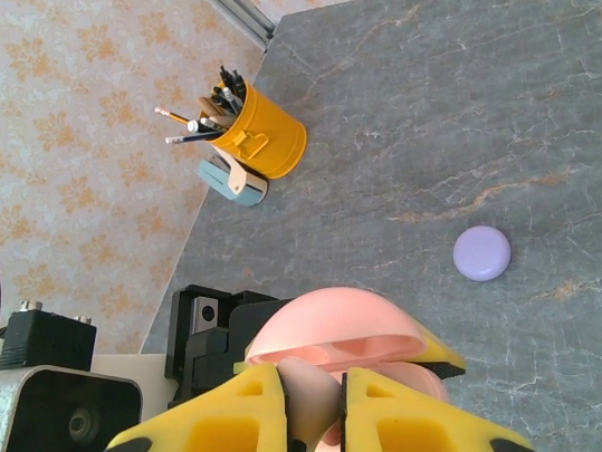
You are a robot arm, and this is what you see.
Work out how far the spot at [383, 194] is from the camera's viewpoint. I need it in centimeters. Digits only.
48.7
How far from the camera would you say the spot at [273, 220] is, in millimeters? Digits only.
594
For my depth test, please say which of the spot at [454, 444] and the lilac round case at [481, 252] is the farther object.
lilac round case at [481, 252]
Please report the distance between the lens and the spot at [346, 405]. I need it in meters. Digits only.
0.073
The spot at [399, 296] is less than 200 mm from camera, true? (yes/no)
No.
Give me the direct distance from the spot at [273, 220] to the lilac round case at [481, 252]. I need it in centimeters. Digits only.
29.7
